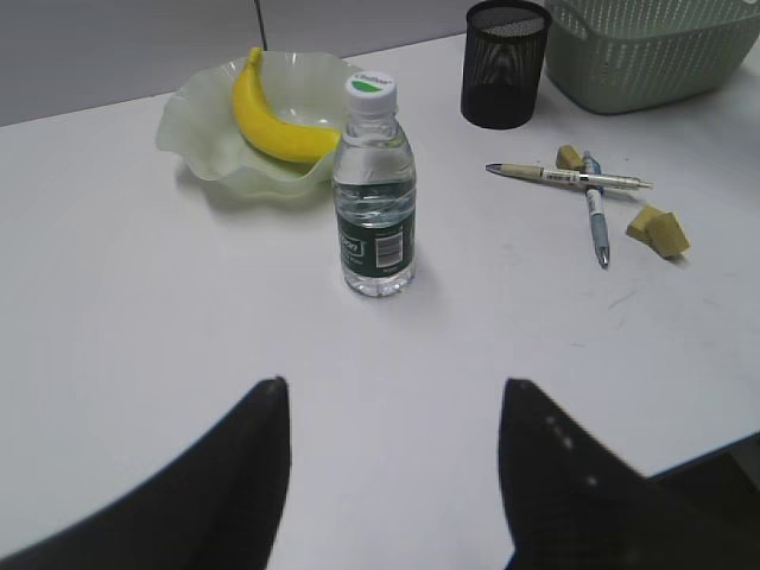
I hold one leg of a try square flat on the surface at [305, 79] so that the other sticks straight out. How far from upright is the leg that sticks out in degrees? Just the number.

61

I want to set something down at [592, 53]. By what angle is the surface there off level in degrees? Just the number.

83

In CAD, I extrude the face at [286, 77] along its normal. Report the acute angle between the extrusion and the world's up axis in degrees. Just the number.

61

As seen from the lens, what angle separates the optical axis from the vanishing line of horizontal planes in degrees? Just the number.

49

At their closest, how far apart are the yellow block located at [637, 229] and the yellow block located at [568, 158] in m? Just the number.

0.07

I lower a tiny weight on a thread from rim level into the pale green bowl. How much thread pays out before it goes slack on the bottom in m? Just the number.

0.05

